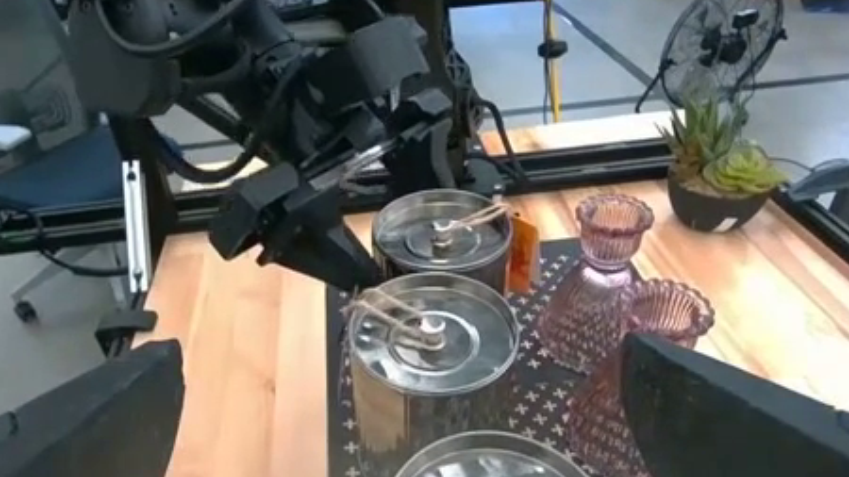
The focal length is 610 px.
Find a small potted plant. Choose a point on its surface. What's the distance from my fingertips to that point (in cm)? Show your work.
Where the fingertips would meet: pixel (409, 358), depth ≈ 10.9 cm
Small potted plant: pixel (725, 176), depth ≈ 63.5 cm
Ahead = object depth - fingertip depth = 63.5 - 10.9 = 52.6 cm
Right of the fingertips ≈ 38.3 cm
Down from the fingertips ≈ -10.0 cm
Total distance = √(ahead² + right² + down²) = √(52.6² + 38.3² + (-10.0)²) = 65.8 cm
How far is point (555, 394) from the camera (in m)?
0.35
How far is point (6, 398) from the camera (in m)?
1.72
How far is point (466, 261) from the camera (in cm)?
31.1
